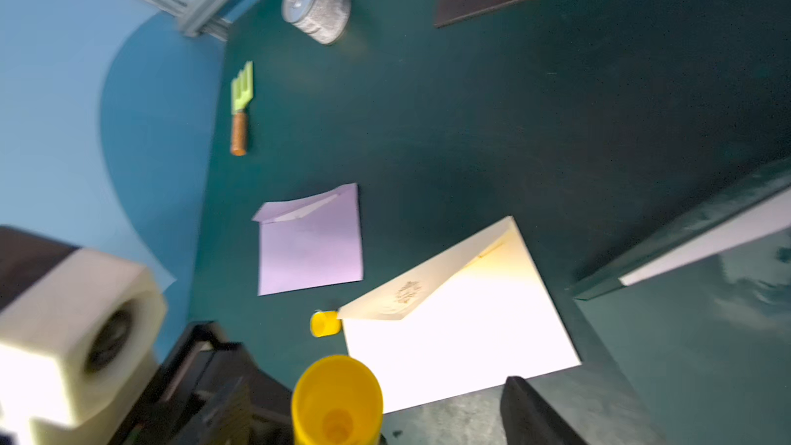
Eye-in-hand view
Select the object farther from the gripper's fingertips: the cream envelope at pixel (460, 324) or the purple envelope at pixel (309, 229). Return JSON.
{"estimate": "purple envelope"}

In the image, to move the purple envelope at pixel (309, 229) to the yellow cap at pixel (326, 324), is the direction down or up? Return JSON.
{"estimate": "down"}

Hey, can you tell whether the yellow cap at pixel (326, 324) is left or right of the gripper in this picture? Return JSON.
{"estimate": "left"}

